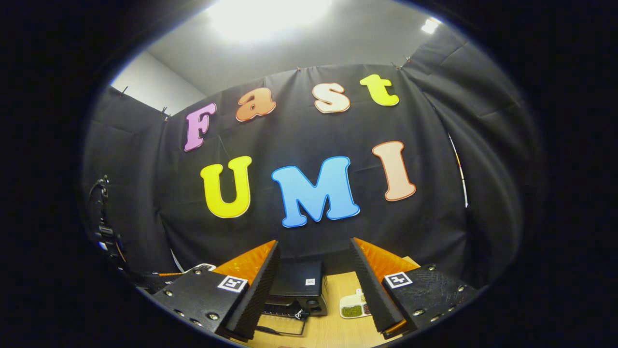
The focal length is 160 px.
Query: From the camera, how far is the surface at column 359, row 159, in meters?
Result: Approximately 0.674 m
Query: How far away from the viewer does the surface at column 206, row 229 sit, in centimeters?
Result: Approximately 66.1 cm
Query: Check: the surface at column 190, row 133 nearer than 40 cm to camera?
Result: No
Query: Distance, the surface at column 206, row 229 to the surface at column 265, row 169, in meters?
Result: Approximately 0.508 m
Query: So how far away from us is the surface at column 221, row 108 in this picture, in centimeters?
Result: Approximately 76.2 cm
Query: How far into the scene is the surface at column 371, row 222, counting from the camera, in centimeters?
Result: Approximately 63.7 cm
